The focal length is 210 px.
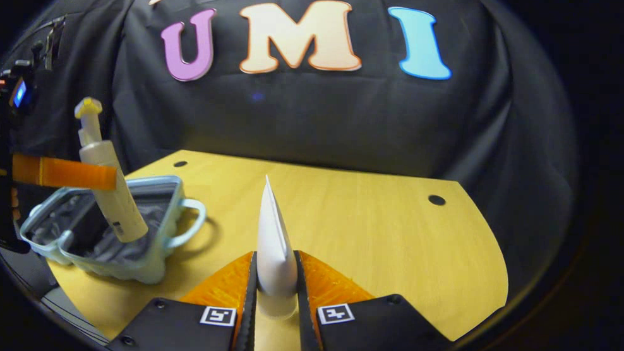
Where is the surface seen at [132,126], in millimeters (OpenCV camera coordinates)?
(-947, -292, 741)

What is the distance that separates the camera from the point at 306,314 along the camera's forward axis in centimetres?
7.1

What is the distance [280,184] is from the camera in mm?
600

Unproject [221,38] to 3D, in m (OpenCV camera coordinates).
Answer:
(-0.300, -0.560, 0.517)

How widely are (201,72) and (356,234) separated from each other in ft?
2.570

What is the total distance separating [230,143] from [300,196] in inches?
14.99

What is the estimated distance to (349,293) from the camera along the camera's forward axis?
88 mm

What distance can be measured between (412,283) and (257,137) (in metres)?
0.667

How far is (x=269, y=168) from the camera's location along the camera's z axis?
0.688 metres

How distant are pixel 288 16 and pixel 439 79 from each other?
21.37 inches

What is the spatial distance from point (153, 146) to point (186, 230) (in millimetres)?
749

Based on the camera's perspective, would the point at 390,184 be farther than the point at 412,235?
Yes

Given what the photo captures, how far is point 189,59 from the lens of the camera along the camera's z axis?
56.1cm

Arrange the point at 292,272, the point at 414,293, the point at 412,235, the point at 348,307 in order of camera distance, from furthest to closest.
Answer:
the point at 412,235
the point at 414,293
the point at 292,272
the point at 348,307

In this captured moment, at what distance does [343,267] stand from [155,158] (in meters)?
1.031

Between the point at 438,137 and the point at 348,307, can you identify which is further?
the point at 438,137

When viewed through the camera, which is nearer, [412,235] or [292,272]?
[292,272]

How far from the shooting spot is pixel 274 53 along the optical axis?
1.744 ft

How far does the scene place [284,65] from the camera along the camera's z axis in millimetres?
547

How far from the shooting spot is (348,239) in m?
0.410

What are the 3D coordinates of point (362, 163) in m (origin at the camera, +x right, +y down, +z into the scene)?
(0.175, -0.043, 0.678)

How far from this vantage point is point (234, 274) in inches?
4.05

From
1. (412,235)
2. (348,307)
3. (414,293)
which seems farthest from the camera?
(412,235)
